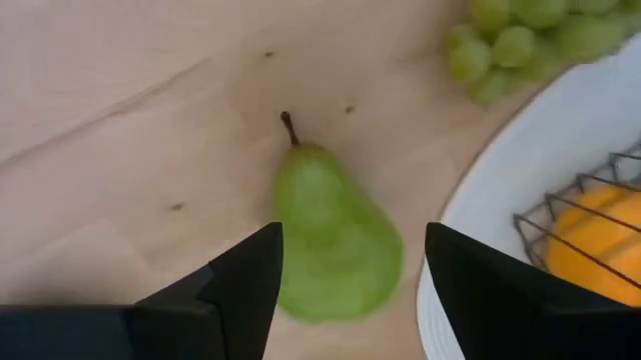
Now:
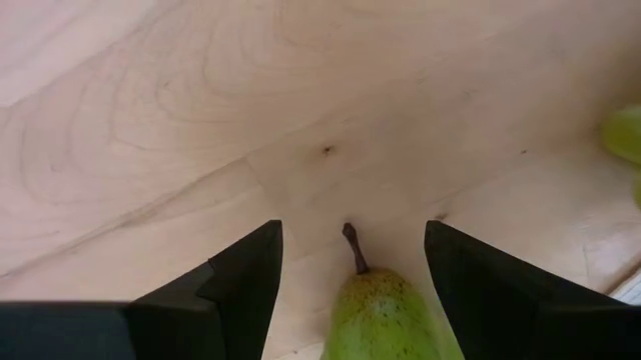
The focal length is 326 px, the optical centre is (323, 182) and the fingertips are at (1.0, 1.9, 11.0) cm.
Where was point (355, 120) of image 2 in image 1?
[285, 34]
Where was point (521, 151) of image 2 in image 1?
[394, 60]
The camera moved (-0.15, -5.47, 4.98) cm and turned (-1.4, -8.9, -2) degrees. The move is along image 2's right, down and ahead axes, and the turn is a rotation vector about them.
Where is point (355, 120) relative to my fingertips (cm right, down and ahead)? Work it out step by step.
In image 1: (285, 34)
Lens distortion: small
With the camera's turn undone = (285, 34) rotated by (1.4, 8.9, 2) degrees = (341, 25)
Shift in y = 25 - 120 = -95 px
Pixels from centre = 25 - 182 = -157 px
Depth = (focal length * move down - pixels from centre * move ahead) / shift = (326 * (-5.47) - (-157) * 4.98) / (-95) = (-1783.22 - (-781.86)) / (-95) = -1001.36 / (-95) = 10.5 cm
Right of the camera = (x - centre x) * depth / focal length = (355 - 323) * 10.5 / 326 = 1.0 cm
Down from the camera = (y - centre y) * depth / focal length = (120 - 182) * 10.5 / 326 = -2.0 cm
From the fingertips = (right, down, depth) - fingertips = (1.0, -2.0, 10.5) - (1.0, 1.9, 11.0) = (0.0, -3.9, -0.5) cm
Between the fingers? no
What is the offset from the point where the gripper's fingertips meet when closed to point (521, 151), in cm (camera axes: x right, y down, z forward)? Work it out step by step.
In image 1: (394, 60)
Lens distortion: small
With the camera's turn undone = (394, 60) rotated by (1.4, 8.9, 2) degrees = (455, 48)
Shift in y = 48 - 151 = -103 px
Pixels from centre = 48 - 182 = -134 px
Depth = (focal length * move down - pixels from centre * move ahead) / shift = (326 * (-5.47) - (-134) * 4.98) / (-103) = (-1783.22 - (-667.32)) / (-103) = -1115.9 / (-103) = 10.8 cm
Right of the camera = (x - centre x) * depth / focal length = (521 - 323) * 10.8 / 326 = 6.6 cm
Down from the camera = (y - centre y) * depth / focal length = (151 - 182) * 10.8 / 326 = -1.0 cm
From the fingertips = (right, down, depth) - fingertips = (6.6, -1.0, 10.8) - (1.0, 1.9, 11.0) = (5.6, -2.9, -0.2) cm
Between the fingers? no
